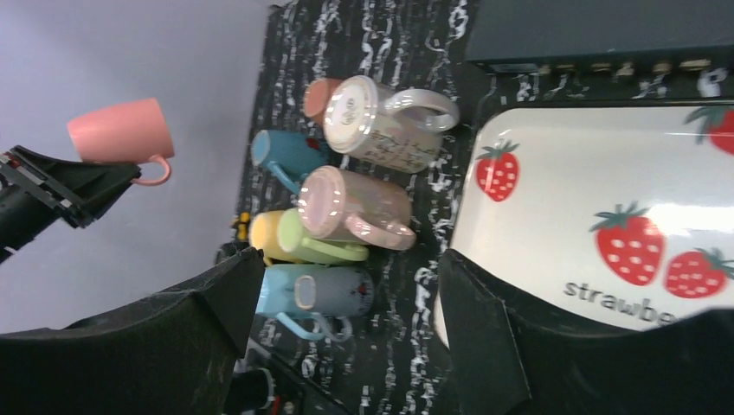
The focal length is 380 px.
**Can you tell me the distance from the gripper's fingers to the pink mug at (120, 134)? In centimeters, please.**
44.0 cm.

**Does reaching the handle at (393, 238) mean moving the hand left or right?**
Right.

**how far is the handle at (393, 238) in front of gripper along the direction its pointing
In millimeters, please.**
154 mm.

